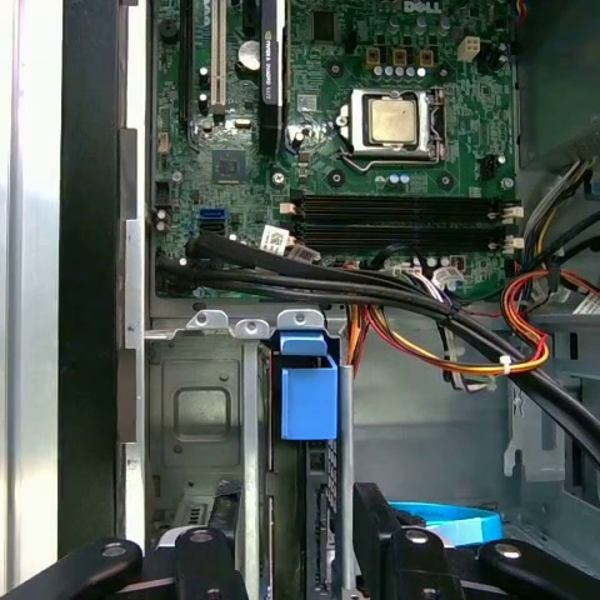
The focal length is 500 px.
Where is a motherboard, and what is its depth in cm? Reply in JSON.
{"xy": [335, 131], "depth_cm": 33.1}
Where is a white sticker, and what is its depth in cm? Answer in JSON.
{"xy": [274, 238], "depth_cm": 25.6}
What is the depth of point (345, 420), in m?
0.193
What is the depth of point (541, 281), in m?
0.329
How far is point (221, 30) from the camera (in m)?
0.318
